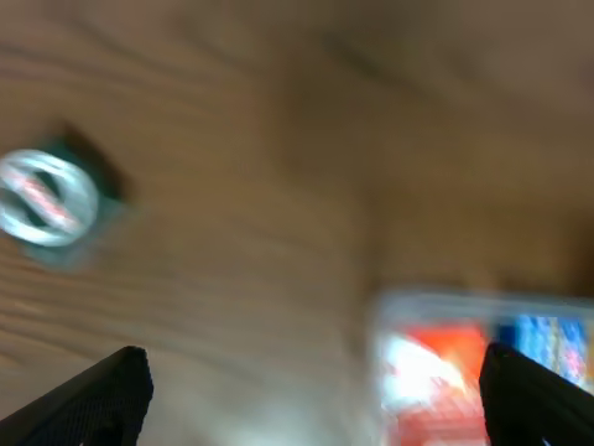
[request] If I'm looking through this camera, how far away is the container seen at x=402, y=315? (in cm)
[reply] 28.5 centimetres
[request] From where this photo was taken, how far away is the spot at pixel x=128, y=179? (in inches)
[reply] 11.2 inches
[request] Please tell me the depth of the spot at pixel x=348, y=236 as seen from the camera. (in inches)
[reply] 11.3 inches
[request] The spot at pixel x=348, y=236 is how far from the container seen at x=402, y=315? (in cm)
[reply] 6.9 centimetres
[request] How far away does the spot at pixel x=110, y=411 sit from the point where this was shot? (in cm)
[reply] 7.9 centimetres
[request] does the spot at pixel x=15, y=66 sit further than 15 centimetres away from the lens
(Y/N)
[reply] Y
